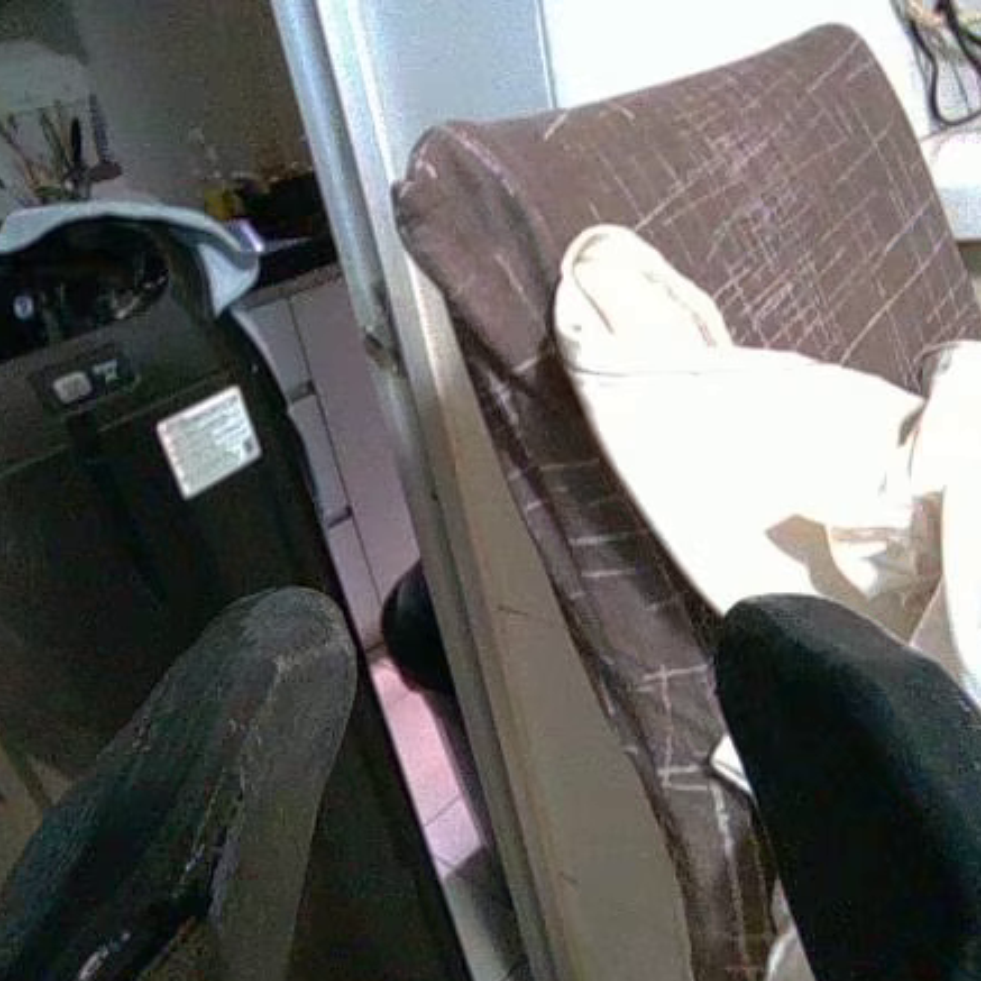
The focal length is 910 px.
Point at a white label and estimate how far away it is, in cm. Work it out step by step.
Location: (205, 438)
Edge pixels: (169, 463), (252, 422)
Apparent size = sqrt((252 - 169)^2 + (463 - 422)^2) = 93 px
Actual size ≈ 5.6 cm
Distance from the camera = focal length * actual size / apparent size = 910 * 5.6 / 93 = 54.8 cm
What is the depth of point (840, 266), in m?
0.44
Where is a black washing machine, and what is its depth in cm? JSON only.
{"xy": [10, 584], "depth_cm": 46.0}
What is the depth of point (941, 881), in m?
0.06
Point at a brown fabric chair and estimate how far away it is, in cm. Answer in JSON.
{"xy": [681, 250], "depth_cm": 38.2}
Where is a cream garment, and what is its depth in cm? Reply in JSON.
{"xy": [748, 450], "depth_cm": 33.4}
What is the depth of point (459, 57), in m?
0.46
